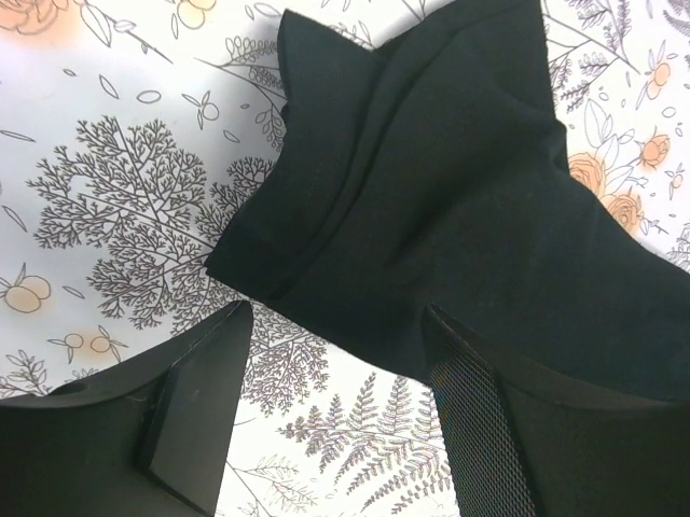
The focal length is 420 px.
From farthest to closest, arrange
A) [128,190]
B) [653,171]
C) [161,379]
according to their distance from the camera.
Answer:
1. [653,171]
2. [128,190]
3. [161,379]

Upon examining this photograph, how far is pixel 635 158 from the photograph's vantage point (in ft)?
0.728

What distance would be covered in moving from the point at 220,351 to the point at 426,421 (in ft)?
0.500

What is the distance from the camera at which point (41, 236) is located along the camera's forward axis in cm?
14.2

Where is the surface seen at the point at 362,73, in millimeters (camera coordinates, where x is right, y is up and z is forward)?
(10, 70, 156)

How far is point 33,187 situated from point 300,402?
0.450 feet

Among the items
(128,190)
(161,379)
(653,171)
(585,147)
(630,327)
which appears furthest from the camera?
(630,327)

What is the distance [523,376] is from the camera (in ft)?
0.277

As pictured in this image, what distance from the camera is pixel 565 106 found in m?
0.197

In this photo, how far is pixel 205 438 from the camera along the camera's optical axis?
10.5 cm

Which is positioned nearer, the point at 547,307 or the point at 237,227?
the point at 237,227

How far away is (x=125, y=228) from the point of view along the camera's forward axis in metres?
0.150

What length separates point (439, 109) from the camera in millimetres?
167

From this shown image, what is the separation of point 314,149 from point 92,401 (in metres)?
0.116

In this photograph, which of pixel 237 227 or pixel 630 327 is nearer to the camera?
pixel 237 227

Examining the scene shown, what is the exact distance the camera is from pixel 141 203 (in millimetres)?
150

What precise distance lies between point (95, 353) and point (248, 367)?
60mm

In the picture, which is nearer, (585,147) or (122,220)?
(122,220)

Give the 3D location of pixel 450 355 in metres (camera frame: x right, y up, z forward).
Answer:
(0.032, -0.026, 0.119)

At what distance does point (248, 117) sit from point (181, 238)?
0.051 meters

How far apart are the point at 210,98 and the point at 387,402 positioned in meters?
0.163

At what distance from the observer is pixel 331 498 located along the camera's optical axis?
22.6 centimetres

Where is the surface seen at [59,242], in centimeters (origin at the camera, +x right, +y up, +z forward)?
(-9.6, 0.7, 14.5)
